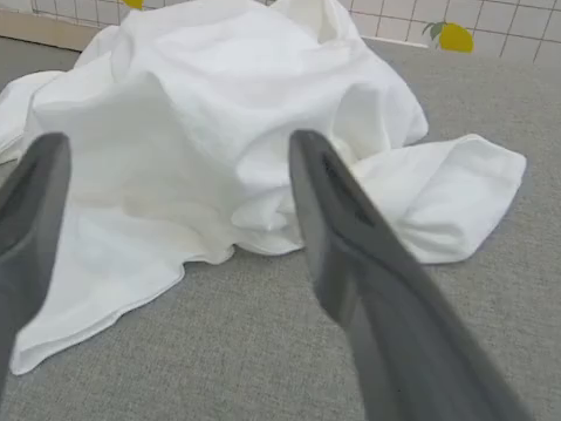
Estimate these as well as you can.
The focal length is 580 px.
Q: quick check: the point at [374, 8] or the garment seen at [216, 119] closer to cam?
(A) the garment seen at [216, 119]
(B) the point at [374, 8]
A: (A) the garment seen at [216, 119]
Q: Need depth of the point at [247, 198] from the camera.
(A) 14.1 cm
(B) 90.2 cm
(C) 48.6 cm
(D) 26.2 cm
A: (D) 26.2 cm
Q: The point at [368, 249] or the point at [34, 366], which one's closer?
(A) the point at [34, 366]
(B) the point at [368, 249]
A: (B) the point at [368, 249]
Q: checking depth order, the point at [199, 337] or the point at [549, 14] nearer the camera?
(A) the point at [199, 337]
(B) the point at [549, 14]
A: (A) the point at [199, 337]
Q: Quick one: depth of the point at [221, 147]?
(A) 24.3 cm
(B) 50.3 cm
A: (A) 24.3 cm
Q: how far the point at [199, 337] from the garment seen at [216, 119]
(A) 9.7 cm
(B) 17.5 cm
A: (A) 9.7 cm
